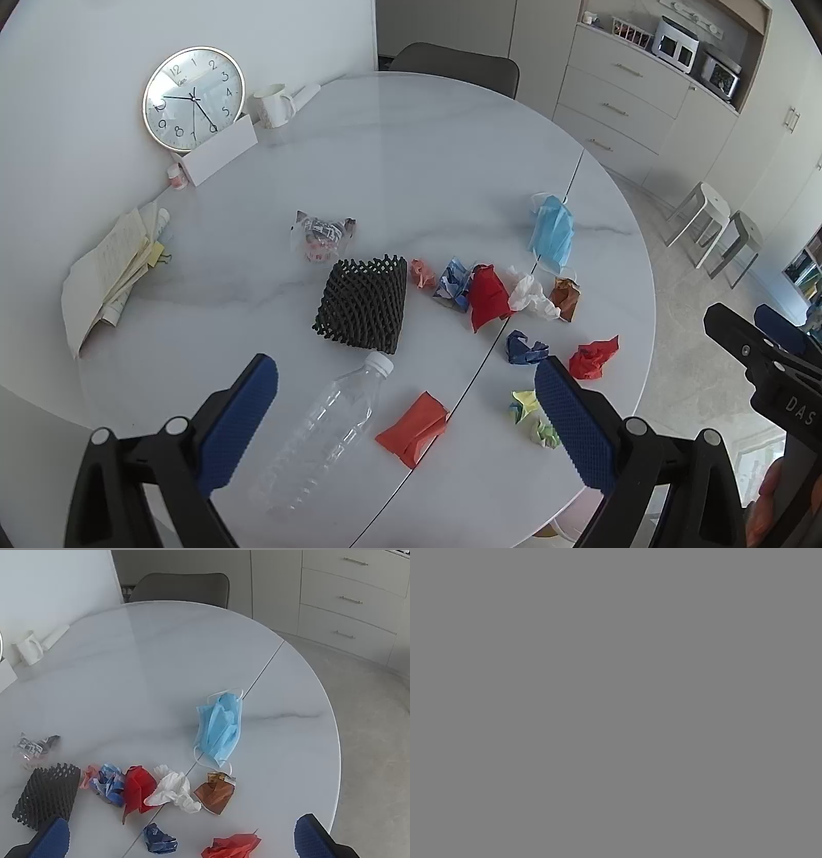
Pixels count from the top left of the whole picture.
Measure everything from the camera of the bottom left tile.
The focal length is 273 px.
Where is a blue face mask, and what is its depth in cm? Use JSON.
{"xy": [219, 729], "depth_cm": 43.9}
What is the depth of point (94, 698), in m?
0.598
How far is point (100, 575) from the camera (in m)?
0.964
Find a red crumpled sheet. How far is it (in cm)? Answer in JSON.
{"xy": [230, 851], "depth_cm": 29.6}
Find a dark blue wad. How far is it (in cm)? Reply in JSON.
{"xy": [159, 839], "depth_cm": 35.5}
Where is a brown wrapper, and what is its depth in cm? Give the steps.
Location: (214, 796)
Opposite edges: (203, 807), (228, 775)
Size in pixels = sqrt((228 - 203)^2 + (807 - 775)^2) = 41 px
Physical size ≈ 6.0 cm
Distance from the camera = focal length * physical size / size in pixels = 273 * 6.0 / 41 = 40.0 cm
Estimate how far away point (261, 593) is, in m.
1.843
